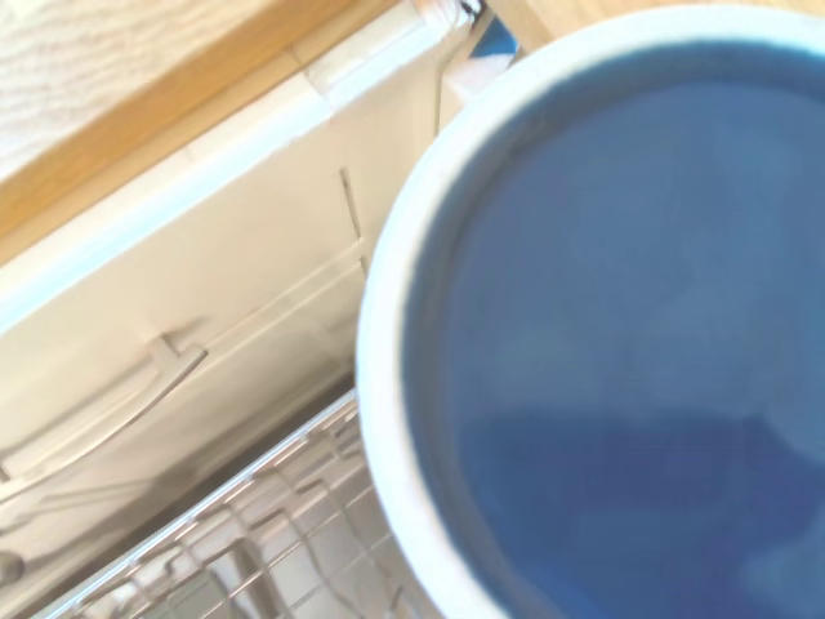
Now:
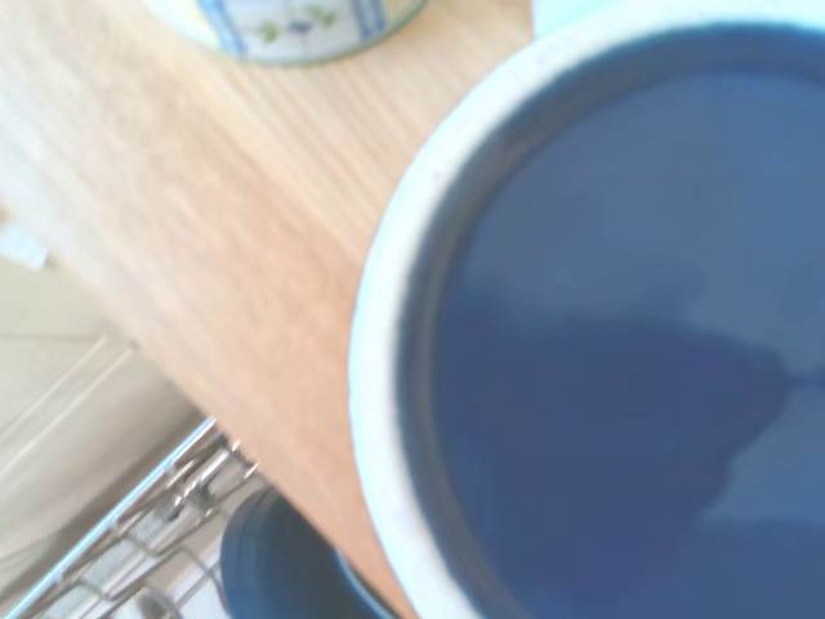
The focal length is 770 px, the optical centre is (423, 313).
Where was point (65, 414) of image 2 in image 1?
[290, 311]
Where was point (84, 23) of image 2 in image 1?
out of view
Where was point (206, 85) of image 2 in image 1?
out of view
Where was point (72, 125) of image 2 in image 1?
out of view
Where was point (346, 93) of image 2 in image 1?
out of view
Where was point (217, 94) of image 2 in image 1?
out of view
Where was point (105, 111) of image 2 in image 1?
out of view
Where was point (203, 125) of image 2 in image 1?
out of view
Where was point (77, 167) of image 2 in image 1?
out of view
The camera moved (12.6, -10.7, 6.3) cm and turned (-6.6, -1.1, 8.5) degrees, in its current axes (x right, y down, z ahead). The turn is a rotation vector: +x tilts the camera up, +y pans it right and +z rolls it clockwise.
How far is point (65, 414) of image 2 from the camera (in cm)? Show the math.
Match in image 1: (290, 311)
Lens distortion: small
Without the rotation = (290, 311) rotated by (6.6, 1.1, -8.5) degrees = (299, 241)
Parallax in x = 299 - 65 = 234 px
Pixels from centre = 299 - 423 = -124 px
Depth = (focal length · move right - pixels from centre · move ahead) / parallax = (770 · 12.6 - (-124) · 6.3) / 234 = (9702 - (-781.2)) / 234 = 10483.2 / 234 = 44.8 cm
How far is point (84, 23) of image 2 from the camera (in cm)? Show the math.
Match in image 1: out of view, so can't triangulate
Estimated depth ≈ 18.0 cm
